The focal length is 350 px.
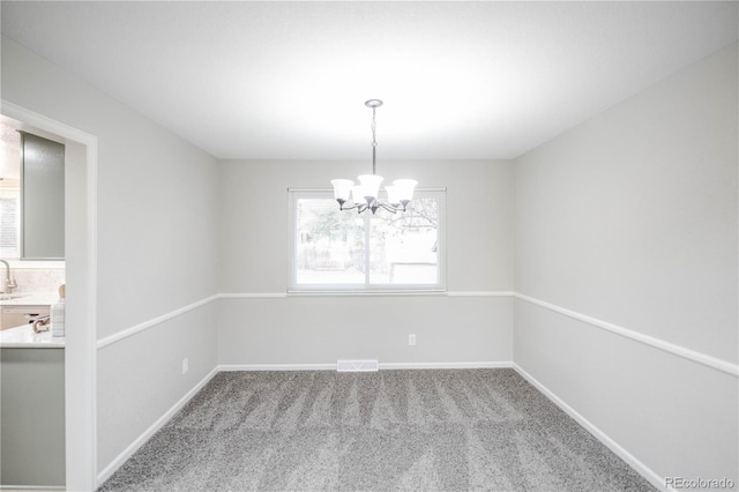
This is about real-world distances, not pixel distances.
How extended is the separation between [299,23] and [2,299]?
3924 mm

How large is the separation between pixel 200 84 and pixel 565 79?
2.18 m

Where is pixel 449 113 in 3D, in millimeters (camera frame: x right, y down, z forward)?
(599, -986, 2580)

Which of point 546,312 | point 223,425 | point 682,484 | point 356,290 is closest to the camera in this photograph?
point 682,484

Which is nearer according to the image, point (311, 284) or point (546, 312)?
point (546, 312)

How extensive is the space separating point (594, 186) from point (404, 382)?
8.32 ft

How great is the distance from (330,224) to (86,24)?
9.19 ft

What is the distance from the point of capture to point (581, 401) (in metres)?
2.80

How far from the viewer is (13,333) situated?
2.28 metres

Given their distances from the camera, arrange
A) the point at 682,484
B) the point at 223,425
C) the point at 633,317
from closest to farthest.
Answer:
the point at 682,484
the point at 633,317
the point at 223,425

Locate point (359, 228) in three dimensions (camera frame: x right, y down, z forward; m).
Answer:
(-0.12, -0.21, 4.12)

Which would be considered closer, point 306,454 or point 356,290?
point 306,454

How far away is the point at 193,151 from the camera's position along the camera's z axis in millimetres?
3400

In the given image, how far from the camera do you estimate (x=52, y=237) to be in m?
2.50

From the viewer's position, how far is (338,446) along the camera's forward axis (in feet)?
8.29

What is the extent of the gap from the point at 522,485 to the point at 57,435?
2837mm

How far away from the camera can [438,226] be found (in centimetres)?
412

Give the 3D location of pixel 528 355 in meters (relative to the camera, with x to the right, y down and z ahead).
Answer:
(1.71, 1.17, 3.71)

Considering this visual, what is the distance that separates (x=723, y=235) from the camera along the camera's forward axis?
1.72 m

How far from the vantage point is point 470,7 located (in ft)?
4.60

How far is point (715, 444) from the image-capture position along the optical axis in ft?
5.77

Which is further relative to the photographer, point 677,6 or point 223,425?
point 223,425

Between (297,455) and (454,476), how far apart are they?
107 centimetres
